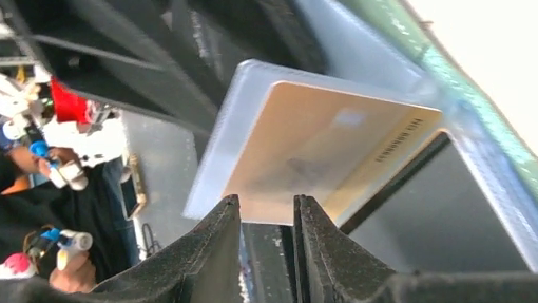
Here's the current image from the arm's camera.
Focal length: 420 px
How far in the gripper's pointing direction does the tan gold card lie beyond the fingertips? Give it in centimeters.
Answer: 0.8
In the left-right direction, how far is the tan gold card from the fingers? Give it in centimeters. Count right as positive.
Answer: 2.0
